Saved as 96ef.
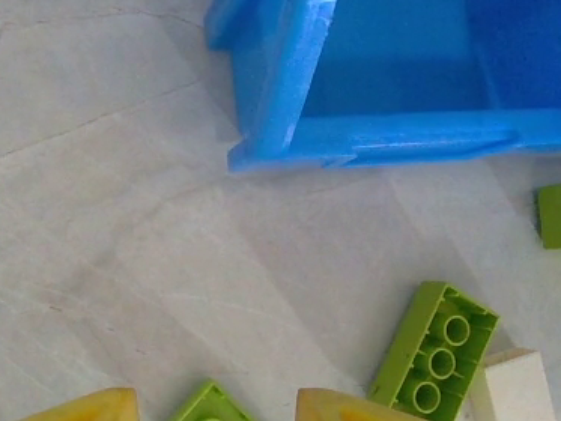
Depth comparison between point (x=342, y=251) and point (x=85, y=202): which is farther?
point (x=342, y=251)
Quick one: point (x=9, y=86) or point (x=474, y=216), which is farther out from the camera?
point (x=474, y=216)
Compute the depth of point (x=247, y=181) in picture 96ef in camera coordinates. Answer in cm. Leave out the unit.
26.4
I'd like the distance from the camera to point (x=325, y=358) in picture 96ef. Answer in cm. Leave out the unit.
26.9
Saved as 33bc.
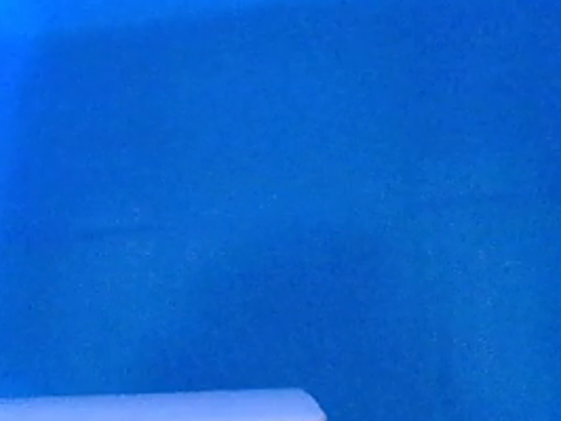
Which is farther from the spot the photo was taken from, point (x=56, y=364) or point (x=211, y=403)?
point (x=56, y=364)
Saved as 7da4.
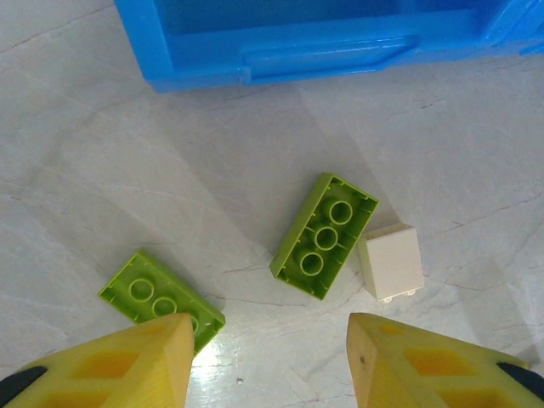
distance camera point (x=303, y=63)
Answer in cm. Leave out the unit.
15.0
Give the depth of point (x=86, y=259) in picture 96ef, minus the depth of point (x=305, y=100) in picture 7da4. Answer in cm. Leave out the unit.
4.7
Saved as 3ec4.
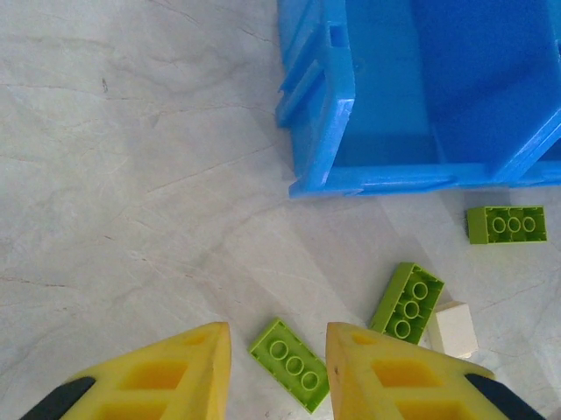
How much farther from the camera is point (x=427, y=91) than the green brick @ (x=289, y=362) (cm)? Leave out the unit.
6.4
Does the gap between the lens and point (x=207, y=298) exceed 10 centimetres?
Yes
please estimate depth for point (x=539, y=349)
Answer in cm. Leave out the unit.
30.6
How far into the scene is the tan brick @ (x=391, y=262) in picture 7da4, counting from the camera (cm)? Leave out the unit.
19.5
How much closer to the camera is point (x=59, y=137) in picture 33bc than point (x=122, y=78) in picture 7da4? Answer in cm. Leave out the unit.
4.0
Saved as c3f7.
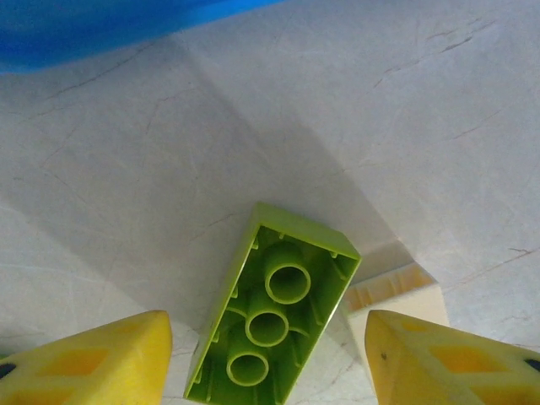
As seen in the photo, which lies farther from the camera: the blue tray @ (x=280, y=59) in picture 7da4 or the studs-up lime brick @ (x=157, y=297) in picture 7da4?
studs-up lime brick
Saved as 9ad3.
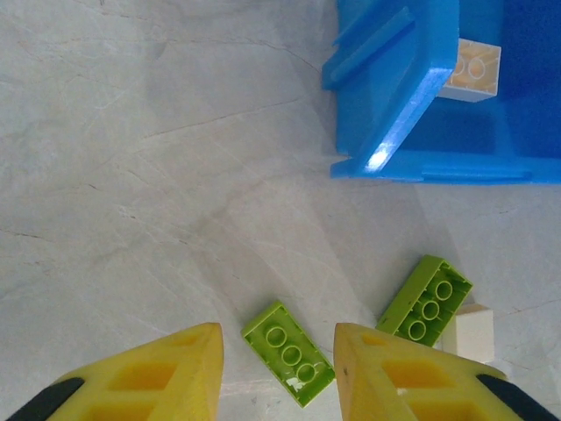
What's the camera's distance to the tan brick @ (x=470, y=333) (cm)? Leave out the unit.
24.0
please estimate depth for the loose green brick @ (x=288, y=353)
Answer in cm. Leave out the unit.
21.5
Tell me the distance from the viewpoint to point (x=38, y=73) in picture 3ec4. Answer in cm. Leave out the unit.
23.2
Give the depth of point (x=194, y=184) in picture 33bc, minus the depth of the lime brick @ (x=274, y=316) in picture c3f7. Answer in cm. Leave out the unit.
3.0
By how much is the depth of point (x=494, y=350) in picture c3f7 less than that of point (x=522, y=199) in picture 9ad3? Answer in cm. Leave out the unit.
19.9
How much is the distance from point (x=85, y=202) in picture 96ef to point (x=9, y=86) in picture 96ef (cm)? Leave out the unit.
5.7
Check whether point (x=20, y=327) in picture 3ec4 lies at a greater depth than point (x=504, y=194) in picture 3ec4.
No
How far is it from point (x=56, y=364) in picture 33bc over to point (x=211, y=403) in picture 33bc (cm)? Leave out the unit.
6.4
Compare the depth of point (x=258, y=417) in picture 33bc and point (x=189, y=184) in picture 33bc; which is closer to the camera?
point (x=258, y=417) in picture 33bc
